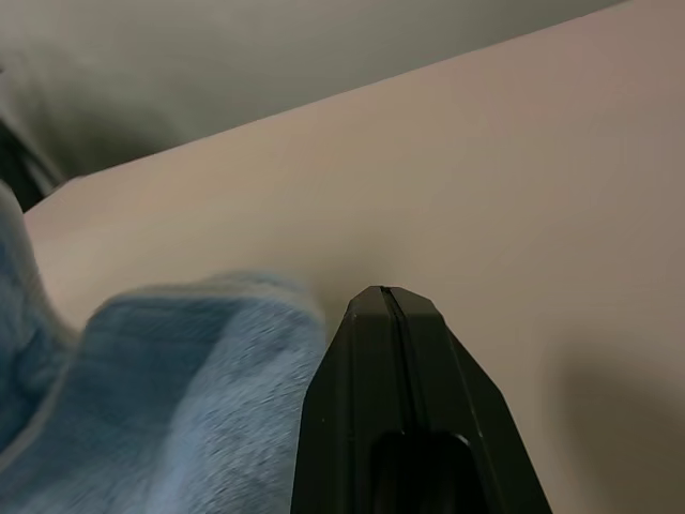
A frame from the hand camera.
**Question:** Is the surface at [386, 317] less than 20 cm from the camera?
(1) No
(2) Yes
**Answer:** (2)

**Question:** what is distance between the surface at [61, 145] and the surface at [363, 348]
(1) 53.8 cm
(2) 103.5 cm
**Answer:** (2)

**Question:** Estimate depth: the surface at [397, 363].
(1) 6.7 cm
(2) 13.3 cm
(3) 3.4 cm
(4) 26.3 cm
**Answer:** (1)

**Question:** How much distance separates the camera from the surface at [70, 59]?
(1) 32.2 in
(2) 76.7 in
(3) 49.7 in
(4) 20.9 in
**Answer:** (1)

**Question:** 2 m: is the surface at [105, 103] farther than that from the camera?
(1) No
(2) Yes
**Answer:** (1)

